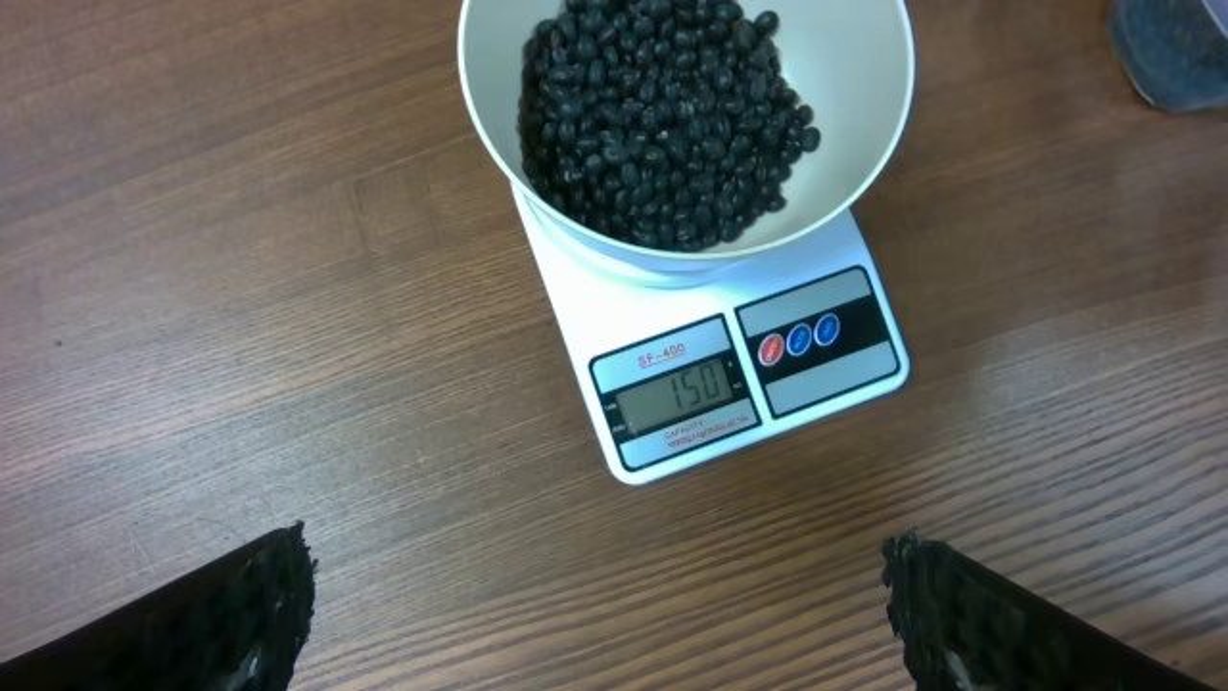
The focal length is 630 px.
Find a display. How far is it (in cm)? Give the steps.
Position in the image: (662, 402)
Edge pixels: (624, 415), (727, 376)
Apparent size = √((727 - 624)² + (415 - 376)²) = 110 px
True size ≈ 5.1 cm
Distance from the camera = focal length · true size / apparent size = 630 · 5.1 / 110 = 29.2 cm
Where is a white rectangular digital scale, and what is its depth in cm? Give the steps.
Position in the image: (722, 357)
Edge pixels: (567, 341), (862, 238)
Apparent size = √((862 - 567)² + (341 - 238)²) = 312 px
True size ≈ 15.0 cm
Distance from the camera = focal length · true size / apparent size = 630 · 15.0 / 312 = 30.3 cm
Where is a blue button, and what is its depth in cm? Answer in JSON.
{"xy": [829, 325], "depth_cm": 29.5}
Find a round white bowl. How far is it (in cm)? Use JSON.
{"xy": [841, 37], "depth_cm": 26.2}
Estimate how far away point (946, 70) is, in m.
0.344
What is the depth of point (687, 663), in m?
0.286
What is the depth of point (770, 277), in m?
0.295
